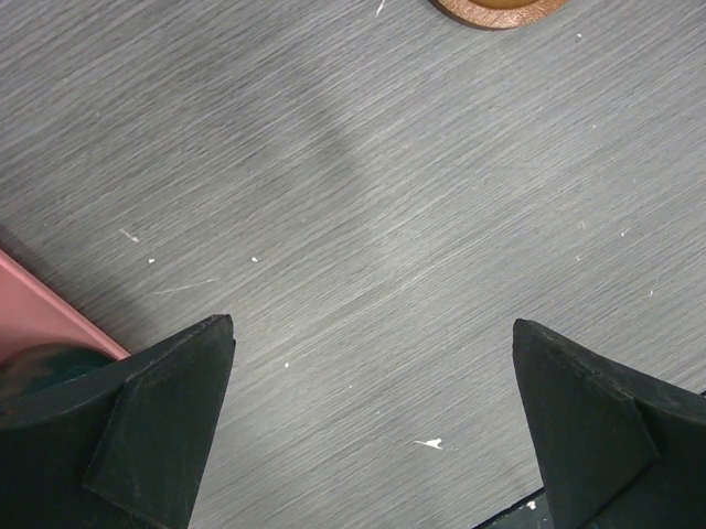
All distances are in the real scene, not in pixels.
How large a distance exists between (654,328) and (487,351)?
5.31 inches

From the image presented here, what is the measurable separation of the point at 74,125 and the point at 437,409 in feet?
0.921

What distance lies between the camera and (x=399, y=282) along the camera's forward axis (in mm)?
300

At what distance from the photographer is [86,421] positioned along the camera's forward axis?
0.078 m

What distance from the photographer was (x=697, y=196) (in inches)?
12.24

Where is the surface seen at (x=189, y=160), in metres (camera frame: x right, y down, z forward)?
(-0.086, -0.055, 0.258)

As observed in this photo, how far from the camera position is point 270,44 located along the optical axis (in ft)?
0.801

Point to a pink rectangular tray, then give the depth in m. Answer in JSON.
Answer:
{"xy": [11, 288], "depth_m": 0.263}

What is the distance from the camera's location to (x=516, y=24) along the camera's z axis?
0.248 m

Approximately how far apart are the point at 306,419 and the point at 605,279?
0.228 meters

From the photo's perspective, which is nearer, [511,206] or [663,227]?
[511,206]

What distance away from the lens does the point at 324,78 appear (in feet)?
0.831

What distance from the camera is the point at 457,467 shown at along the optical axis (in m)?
0.360

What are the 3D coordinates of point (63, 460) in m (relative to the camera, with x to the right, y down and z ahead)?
(-0.043, 0.029, 0.072)

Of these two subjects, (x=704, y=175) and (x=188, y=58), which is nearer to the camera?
(x=188, y=58)

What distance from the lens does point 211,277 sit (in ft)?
0.921

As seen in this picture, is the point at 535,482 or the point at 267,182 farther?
the point at 535,482

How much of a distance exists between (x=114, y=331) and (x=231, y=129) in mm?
136
